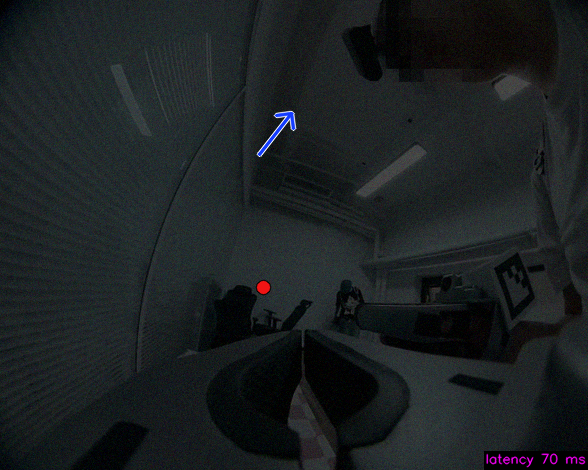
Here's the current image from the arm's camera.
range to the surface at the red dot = 2.75 m.
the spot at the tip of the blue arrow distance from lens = 2.03 m.
